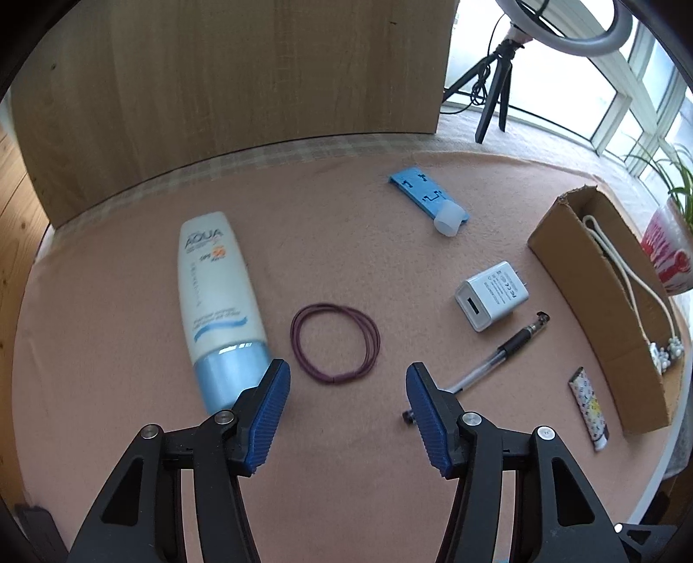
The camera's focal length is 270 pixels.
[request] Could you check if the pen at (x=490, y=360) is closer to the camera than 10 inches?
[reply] Yes
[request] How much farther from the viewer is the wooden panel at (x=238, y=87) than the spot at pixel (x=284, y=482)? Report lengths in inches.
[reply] 2.8
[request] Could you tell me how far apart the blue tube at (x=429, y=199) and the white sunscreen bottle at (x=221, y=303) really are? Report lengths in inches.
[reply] 7.2
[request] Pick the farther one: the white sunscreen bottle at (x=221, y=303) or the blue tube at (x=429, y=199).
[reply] blue tube
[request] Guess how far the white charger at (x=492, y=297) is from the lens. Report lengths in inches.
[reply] 5.8
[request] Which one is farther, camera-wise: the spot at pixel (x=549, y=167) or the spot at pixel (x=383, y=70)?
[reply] spot at pixel (x=549, y=167)
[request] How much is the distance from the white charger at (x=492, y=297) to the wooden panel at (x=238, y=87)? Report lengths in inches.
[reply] 11.1
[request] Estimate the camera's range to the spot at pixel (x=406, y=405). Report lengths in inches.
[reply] 5.4
